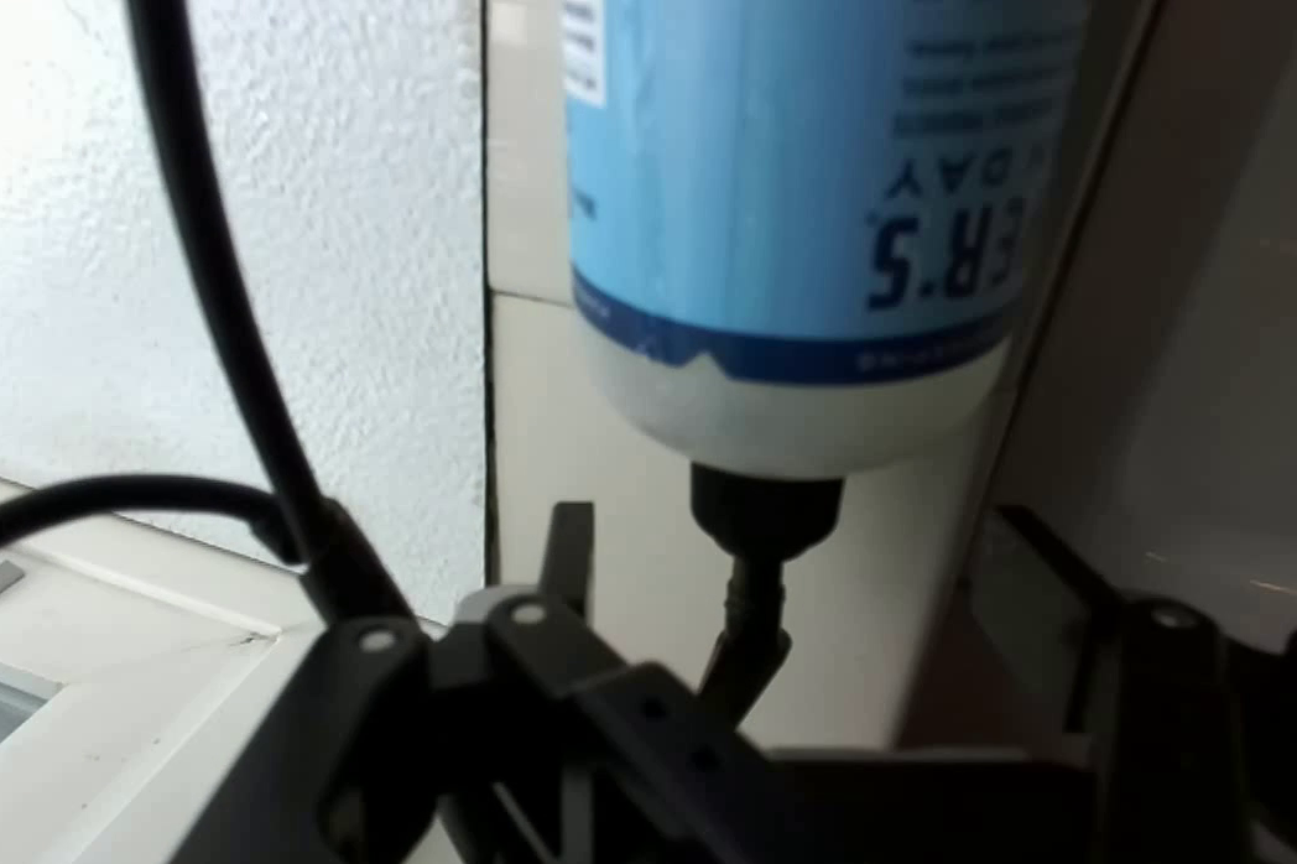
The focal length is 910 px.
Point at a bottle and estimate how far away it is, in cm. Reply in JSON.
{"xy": [812, 138], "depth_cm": 8.8}
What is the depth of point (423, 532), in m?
0.241
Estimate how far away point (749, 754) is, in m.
0.088
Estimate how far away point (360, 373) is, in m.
0.221
